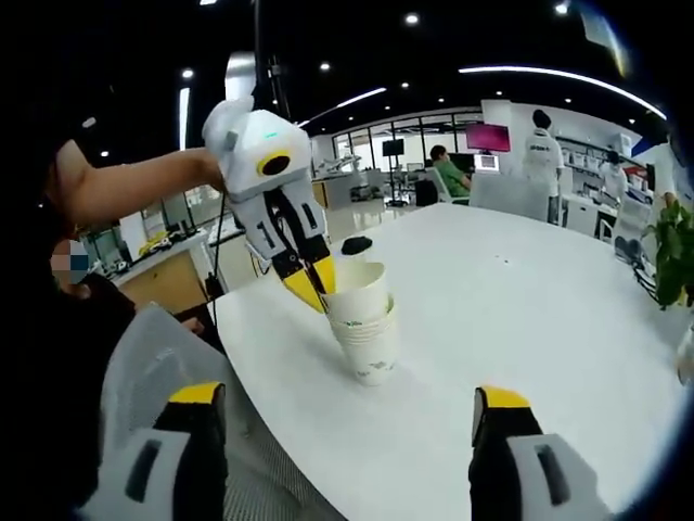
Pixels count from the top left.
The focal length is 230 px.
How far does the surface at <513, 322> sit from the surface at <436, 441>, in cm? Round it. Answer in a sentence.
The segment joining the surface at <436, 441> and the surface at <513, 322> has a length of 24 cm.
Distance of the surface at <234, 138> from the lens, in cm? Round it. Answer in a sentence.
The image puts the surface at <234, 138> at a depth of 13 cm.
how far is the surface at <260, 205> from the surface at <505, 141> in real life
Use cm. Round it. Answer in a sentence.
The surface at <505, 141> and the surface at <260, 205> are 323 cm apart.
How far is the surface at <322, 134> to the surface at <234, 138>, in cm? Round it. Answer in a sentence.
A string stretched from the surface at <322, 134> to the surface at <234, 138> would measure 643 cm.
Which sits further from the lens, the surface at <347, 421> or the surface at <260, 205>? Answer in a sentence.
Between the surface at <347, 421> and the surface at <260, 205>, the one that lies farther from the camera is the surface at <347, 421>.
Checking: how far is the surface at <505, 141> from my camera right now, in cm? Round it. Answer in a sentence.
The distance between the camera and the surface at <505, 141> comes out to 198 cm.
Guess how far the surface at <322, 134> is from the lens. Use cm. Round it. Answer in a sentence.
The distance from the camera to the surface at <322, 134> is 522 cm.
